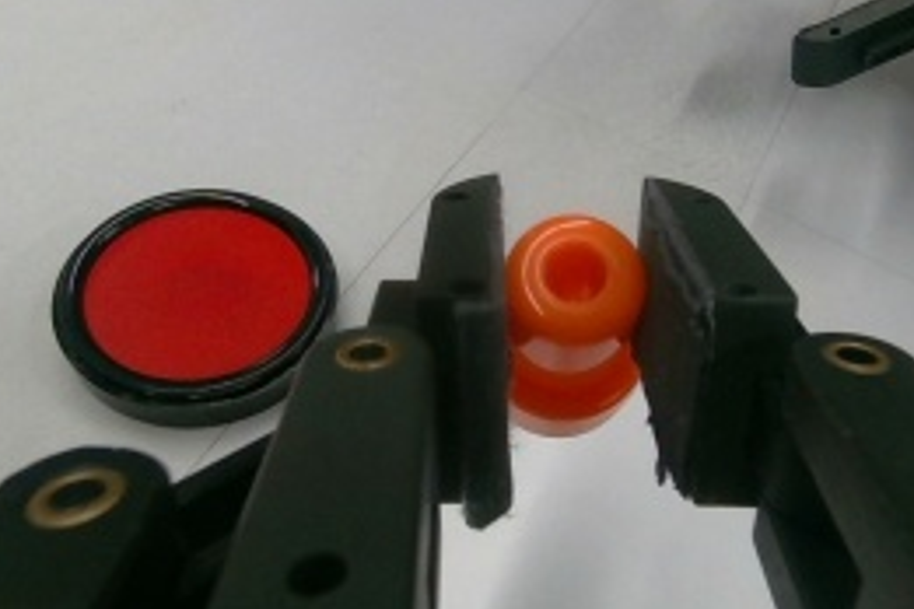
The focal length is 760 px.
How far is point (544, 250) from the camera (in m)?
0.106
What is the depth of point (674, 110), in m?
0.295
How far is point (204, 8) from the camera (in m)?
0.276
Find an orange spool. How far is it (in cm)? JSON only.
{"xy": [576, 274], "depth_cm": 10.8}
